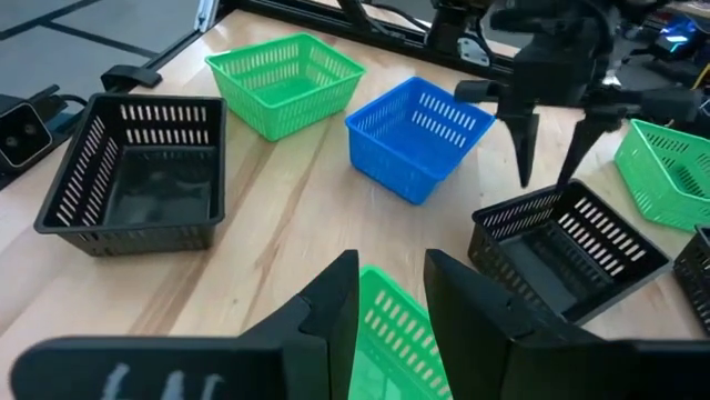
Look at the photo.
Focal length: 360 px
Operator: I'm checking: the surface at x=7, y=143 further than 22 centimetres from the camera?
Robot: Yes.
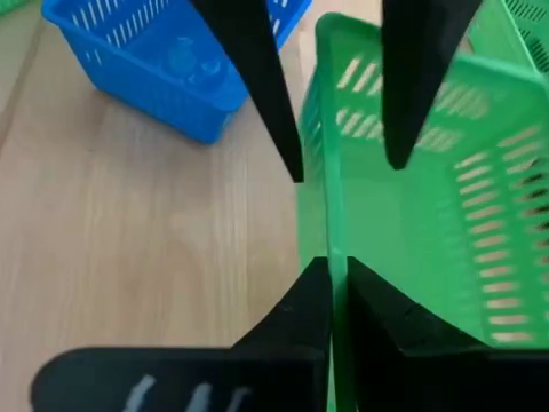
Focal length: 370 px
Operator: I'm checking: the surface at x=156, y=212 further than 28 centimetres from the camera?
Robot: No.
